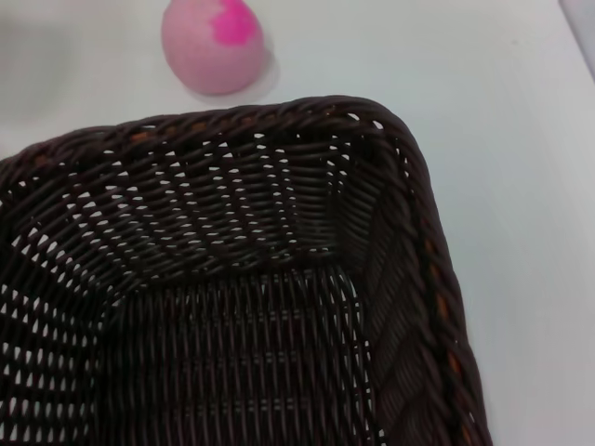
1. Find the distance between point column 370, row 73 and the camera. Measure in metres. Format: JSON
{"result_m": 0.414}
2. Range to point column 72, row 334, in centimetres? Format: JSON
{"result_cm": 30.6}
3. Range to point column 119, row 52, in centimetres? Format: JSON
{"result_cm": 41.5}
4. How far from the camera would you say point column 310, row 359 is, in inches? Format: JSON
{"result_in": 12.5}
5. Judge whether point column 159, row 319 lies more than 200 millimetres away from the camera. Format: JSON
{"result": true}
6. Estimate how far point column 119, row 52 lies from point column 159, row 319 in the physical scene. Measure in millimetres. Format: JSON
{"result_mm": 207}
